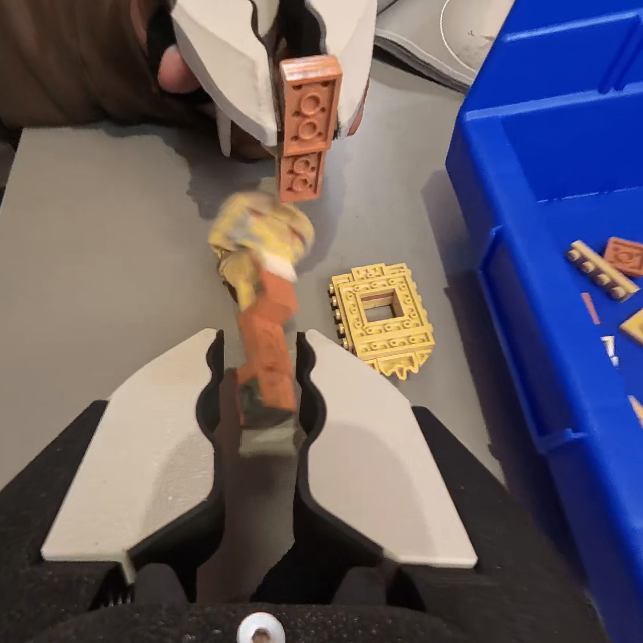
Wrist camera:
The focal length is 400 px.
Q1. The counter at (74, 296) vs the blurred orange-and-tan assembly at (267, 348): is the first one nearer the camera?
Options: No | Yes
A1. No

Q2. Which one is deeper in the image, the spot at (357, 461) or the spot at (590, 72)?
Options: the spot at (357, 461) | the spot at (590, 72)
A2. the spot at (590, 72)

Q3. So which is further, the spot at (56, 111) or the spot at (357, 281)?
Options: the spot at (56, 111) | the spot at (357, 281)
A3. the spot at (56, 111)

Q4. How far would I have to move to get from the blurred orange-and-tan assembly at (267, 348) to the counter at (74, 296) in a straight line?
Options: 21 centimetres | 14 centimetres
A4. 14 centimetres

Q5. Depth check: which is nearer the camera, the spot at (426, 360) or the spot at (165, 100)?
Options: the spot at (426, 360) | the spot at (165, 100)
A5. the spot at (426, 360)

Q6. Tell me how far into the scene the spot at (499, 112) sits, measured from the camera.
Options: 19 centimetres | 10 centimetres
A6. 19 centimetres

